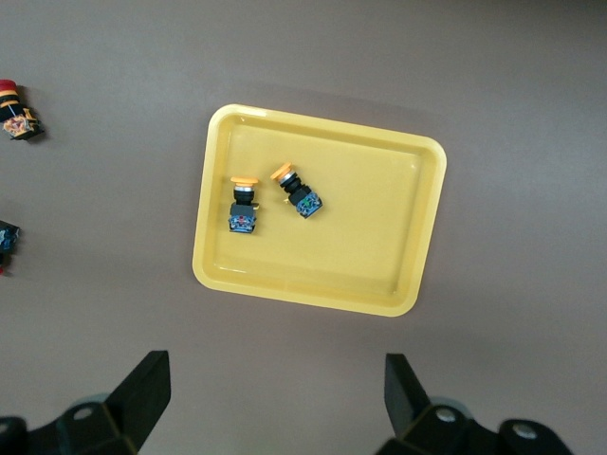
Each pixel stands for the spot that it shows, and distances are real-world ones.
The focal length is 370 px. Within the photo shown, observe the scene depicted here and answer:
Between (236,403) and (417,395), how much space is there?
0.555 m

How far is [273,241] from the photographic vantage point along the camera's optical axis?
553 millimetres

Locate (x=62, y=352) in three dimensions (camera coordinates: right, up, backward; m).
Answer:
(-0.392, -0.198, -0.584)

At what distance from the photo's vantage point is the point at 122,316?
574 mm

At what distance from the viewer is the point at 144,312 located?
573 mm

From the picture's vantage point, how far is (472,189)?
0.539 m

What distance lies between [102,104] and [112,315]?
31.9 cm

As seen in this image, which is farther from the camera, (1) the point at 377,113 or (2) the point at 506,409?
(2) the point at 506,409

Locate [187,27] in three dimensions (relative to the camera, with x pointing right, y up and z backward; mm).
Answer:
(-165, 279, -505)

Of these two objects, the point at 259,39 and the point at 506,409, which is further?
the point at 506,409

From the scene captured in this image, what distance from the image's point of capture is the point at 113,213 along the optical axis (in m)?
0.548

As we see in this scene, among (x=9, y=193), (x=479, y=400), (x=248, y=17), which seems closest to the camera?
(x=248, y=17)

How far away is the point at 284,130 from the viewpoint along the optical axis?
0.521 m

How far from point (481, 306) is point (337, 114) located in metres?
0.368

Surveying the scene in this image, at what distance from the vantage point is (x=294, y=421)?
0.601 m

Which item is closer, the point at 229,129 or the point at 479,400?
the point at 229,129

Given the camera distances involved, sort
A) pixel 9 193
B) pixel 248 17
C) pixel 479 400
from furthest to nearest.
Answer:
pixel 479 400, pixel 9 193, pixel 248 17

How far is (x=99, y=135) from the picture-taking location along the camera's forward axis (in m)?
0.529

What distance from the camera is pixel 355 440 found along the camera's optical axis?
0.607 meters

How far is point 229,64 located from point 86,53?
0.659ft

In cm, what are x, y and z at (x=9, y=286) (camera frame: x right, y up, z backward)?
(-46.3, -9.0, -56.6)

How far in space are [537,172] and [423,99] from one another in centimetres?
20.1
